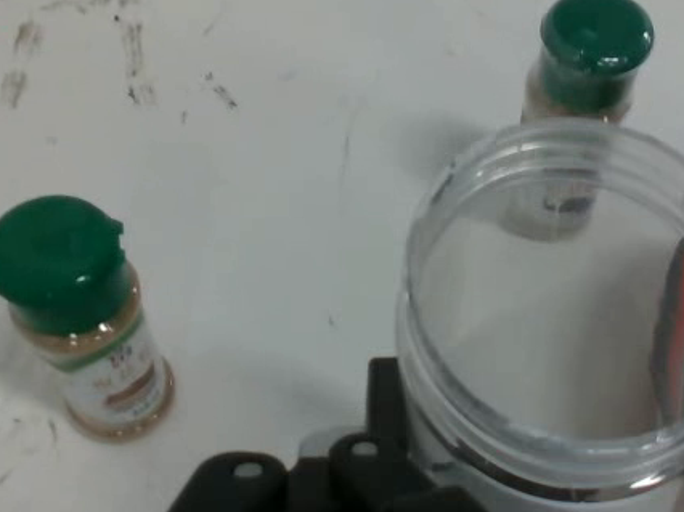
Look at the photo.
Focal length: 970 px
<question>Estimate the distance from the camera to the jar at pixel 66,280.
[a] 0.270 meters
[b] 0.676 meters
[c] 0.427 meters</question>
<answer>a</answer>
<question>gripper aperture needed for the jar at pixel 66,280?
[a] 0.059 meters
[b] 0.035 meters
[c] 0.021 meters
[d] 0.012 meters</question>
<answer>b</answer>
